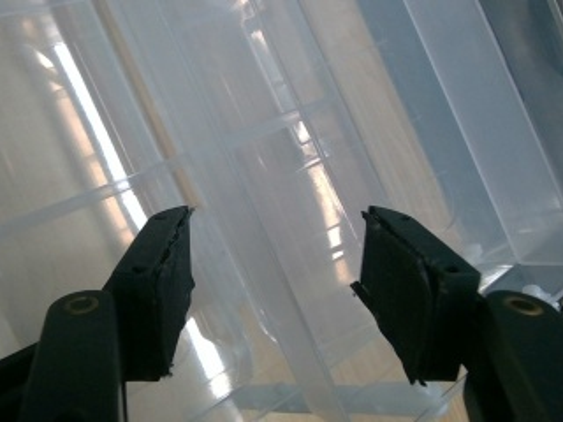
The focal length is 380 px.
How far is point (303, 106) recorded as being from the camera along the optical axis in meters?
0.337

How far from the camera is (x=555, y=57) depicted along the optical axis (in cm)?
142.9

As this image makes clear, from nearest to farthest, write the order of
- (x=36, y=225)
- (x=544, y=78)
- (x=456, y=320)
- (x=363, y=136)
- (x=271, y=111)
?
(x=456, y=320) → (x=36, y=225) → (x=271, y=111) → (x=363, y=136) → (x=544, y=78)

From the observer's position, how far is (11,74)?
9.48 inches

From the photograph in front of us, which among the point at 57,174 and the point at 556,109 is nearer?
the point at 57,174

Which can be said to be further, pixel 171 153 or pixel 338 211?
pixel 338 211

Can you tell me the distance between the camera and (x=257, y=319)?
0.295 metres

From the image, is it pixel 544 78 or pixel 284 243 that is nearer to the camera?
pixel 284 243

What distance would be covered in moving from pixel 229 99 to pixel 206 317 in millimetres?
173

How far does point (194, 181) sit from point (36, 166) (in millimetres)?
108

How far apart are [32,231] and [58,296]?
0.151ft

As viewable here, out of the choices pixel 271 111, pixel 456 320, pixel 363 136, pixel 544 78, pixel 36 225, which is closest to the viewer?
pixel 456 320

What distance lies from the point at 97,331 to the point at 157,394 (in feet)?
0.754

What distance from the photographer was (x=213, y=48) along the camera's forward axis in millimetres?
308

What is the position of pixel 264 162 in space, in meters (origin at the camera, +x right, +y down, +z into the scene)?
(-0.014, -0.040, 0.316)

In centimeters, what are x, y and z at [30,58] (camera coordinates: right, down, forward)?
(-17.3, -10.5, 24.7)

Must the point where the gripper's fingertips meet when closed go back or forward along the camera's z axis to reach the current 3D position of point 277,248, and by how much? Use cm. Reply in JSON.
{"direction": "forward", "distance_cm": 19.7}

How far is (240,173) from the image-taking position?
0.306m

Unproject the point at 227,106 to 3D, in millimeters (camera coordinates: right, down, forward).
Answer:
(-44, -85, 308)

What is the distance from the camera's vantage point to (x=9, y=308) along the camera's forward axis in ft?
0.735

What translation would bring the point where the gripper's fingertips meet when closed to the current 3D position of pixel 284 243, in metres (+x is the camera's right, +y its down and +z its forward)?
(0.003, 0.020, 0.201)

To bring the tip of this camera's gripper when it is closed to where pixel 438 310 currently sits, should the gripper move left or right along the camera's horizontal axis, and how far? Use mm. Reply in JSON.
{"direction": "right", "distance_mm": 31}

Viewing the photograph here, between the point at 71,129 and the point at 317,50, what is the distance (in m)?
0.222

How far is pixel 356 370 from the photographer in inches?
12.77

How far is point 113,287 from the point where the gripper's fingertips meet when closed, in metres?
0.053

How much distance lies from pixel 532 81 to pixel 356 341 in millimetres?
1442

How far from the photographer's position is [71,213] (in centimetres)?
24.6
